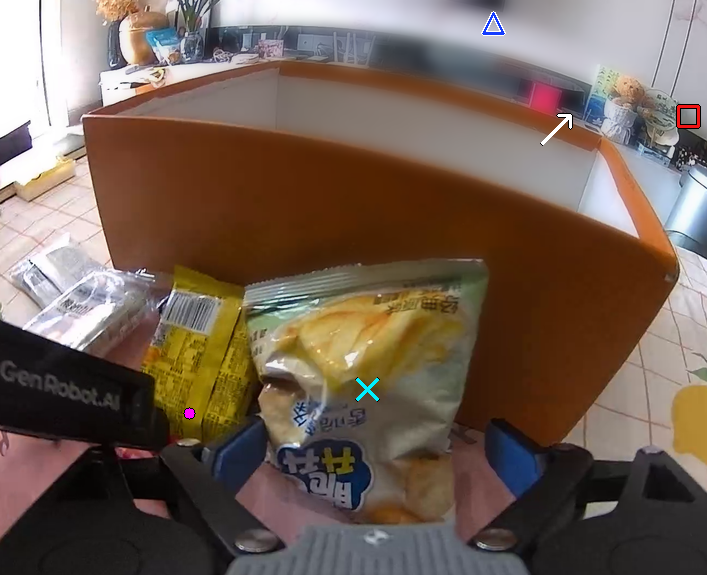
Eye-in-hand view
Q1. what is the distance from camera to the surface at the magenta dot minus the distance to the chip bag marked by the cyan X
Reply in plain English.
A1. About 0.03 m.

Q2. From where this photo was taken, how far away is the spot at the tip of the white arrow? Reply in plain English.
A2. Approximately 1.47 m.

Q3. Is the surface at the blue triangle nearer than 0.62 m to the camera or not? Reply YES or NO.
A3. NO.

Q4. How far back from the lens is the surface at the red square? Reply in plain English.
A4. Estimated at 1.20 m.

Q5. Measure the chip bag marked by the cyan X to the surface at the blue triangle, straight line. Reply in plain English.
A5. approx 1.81 m

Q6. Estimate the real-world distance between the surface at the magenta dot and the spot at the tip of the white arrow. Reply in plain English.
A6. Around 1.83 m, point to point.

